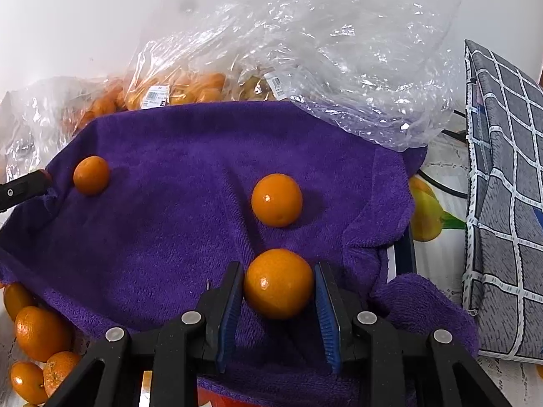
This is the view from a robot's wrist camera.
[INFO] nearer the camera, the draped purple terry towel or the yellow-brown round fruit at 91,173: The draped purple terry towel.
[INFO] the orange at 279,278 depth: 0.101 m.
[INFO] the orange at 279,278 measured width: 0.029 m.
